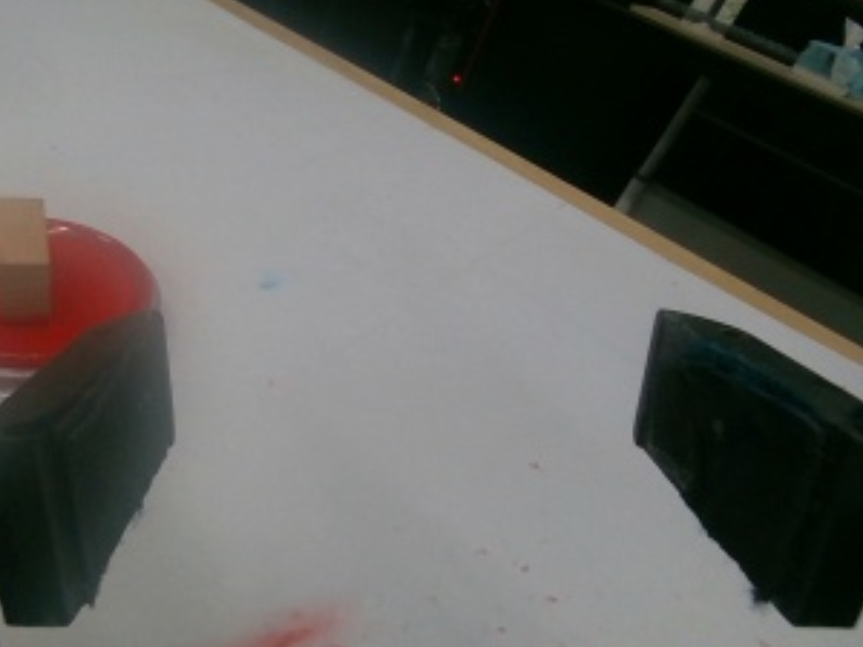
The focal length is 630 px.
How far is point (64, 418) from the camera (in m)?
0.067
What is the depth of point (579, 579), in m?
0.197
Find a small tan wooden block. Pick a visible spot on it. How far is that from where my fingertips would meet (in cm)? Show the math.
Where the fingertips would meet: pixel (405, 363), depth ≈ 11.2 cm
Small tan wooden block: pixel (18, 219), depth ≈ 18.9 cm
Ahead = object depth - fingertip depth = 18.9 - 11.2 = 7.7 cm
Right of the fingertips ≈ -11.1 cm
Down from the fingertips ≈ -3.9 cm
Distance = √(ahead² + right² + down²) = √(7.7² + (-11.1)² + (-3.9)²) = 14.1 cm
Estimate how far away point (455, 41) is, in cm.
186.2
